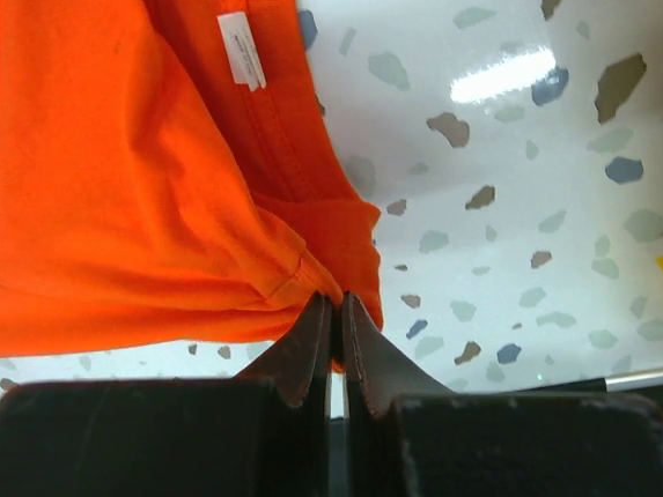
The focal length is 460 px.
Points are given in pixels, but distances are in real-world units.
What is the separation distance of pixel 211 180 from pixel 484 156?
0.115m

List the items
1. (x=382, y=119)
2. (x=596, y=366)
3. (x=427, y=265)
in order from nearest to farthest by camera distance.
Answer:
(x=382, y=119) < (x=427, y=265) < (x=596, y=366)

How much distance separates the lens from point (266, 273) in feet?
0.561

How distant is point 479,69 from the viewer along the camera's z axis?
17.7 cm

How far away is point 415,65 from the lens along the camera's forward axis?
0.179 meters

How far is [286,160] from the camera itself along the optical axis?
0.633 feet

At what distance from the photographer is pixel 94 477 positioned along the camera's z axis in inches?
1.18

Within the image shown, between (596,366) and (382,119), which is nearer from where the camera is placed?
(382,119)

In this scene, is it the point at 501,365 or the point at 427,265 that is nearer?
the point at 427,265

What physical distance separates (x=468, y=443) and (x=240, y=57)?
17.5 centimetres

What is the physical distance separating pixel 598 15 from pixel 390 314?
16.3cm

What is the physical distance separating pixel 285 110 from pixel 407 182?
0.206 ft

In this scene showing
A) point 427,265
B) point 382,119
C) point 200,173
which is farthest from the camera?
point 427,265

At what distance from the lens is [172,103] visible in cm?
17.4

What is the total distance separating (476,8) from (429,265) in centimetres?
11.6

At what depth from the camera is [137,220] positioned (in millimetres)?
190

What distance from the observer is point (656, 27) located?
0.527 ft

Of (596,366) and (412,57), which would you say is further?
(596,366)

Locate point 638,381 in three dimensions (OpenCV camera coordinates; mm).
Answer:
(173, 76, 251)

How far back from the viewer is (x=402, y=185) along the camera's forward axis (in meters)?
0.207

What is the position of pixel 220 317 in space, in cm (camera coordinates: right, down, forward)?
(-4.9, 3.1, 20.3)

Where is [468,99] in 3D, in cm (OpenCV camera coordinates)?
(5.6, -6.1, 18.3)

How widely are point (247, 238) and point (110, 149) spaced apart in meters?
0.070
